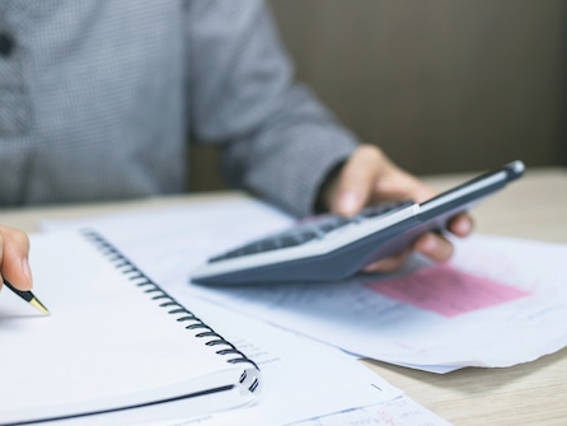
Prompt: Check whether the distance from the camera to the calculator is below 1.5 m. Reply YES or NO.
Response: YES

Prompt: Where along the depth axis is the spiral wire binding, counting from the camera, in m?
Response: 0.662 m

Prompt: How far off is point (262, 342) from whoever took this picture, in m?
Response: 0.660 m

